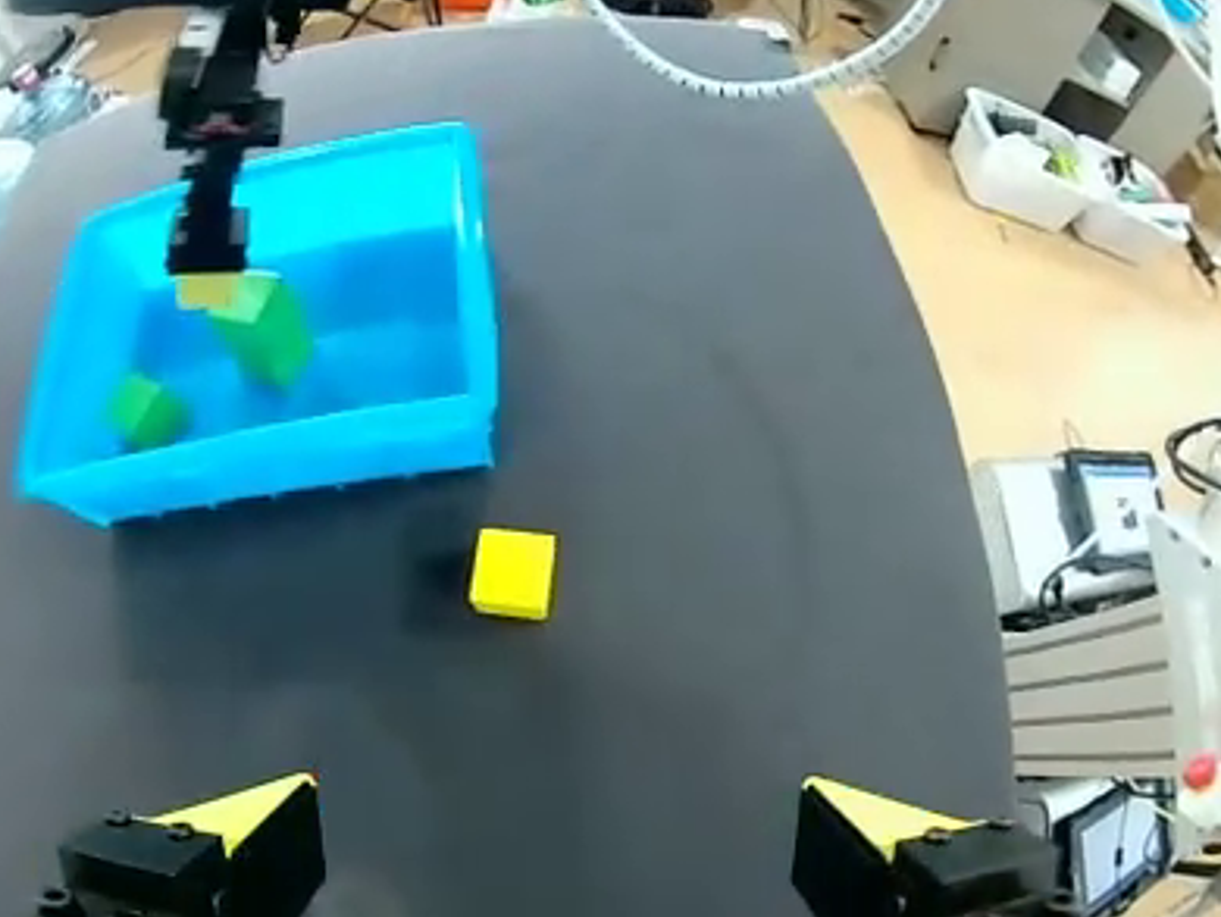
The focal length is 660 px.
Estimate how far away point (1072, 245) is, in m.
1.316
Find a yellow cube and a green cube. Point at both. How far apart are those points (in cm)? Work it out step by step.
Yellow cube: pixel (515, 558), depth ≈ 26.5 cm
Green cube: pixel (264, 330), depth ≈ 26.5 cm
Difference in the image plane ≈ 15.4 cm
Depth difference = 26.5 - 26.5 = 0.0 cm
Straight-line distance = √(difference in the image plane² + depth difference²) = √(15.4² + 0.0²) = 15.4 cm
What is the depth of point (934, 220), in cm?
129.0
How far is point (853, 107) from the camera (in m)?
1.397
